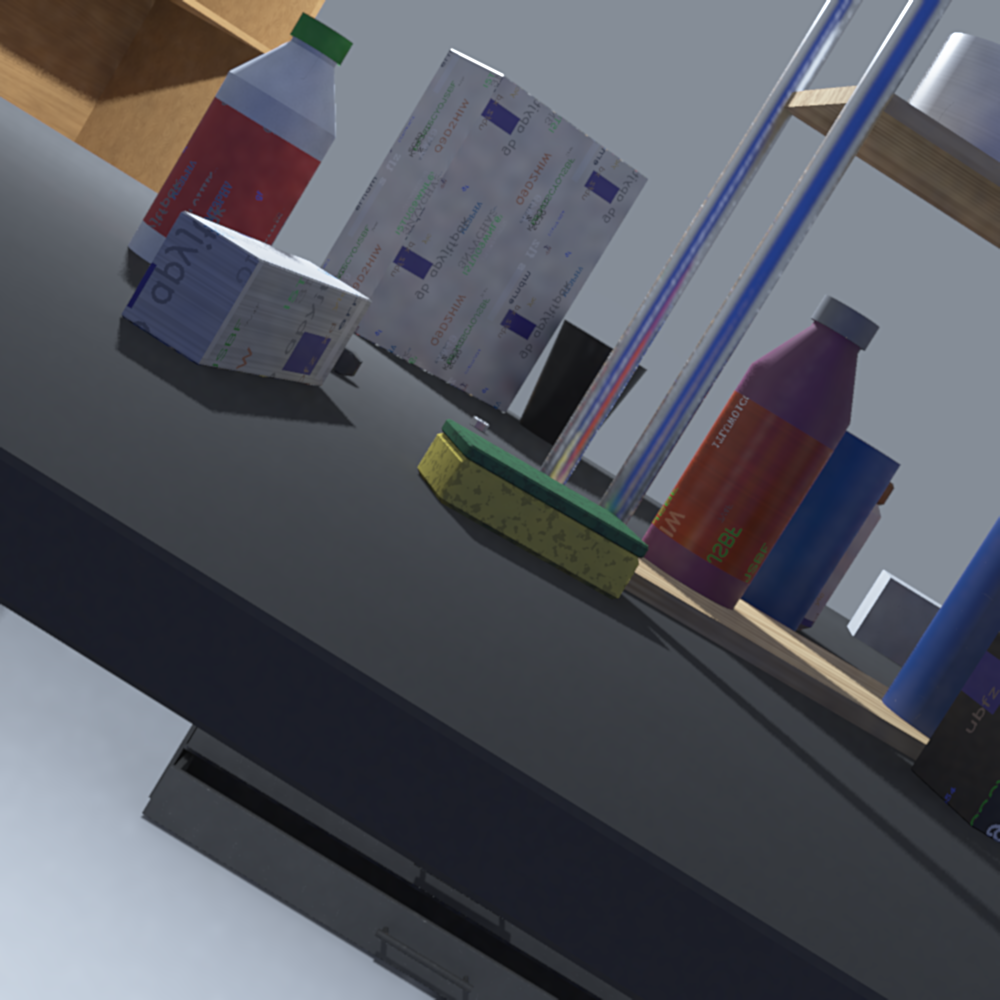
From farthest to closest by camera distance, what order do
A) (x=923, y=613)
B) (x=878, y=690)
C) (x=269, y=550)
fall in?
(x=923, y=613), (x=878, y=690), (x=269, y=550)

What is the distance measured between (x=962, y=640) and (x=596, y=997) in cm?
186.9

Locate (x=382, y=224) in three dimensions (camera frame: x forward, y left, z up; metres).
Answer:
(1.406, 0.080, 0.187)

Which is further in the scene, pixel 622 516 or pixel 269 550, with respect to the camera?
pixel 622 516

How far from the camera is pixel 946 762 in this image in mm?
849

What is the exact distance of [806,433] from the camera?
95.9 centimetres

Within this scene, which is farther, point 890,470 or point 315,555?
point 890,470

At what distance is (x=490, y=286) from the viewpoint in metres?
1.449

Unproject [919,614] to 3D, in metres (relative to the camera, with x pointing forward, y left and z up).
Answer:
(1.420, -0.288, -0.079)

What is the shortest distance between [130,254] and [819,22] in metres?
0.358

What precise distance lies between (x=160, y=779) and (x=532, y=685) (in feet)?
7.352

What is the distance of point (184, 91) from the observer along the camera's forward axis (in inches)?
98.10

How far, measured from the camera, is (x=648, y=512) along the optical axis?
4.624 ft

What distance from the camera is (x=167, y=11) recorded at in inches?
101.22

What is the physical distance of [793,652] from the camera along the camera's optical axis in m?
0.964

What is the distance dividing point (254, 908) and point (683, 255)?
5.610 ft

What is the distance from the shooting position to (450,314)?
56.64 inches
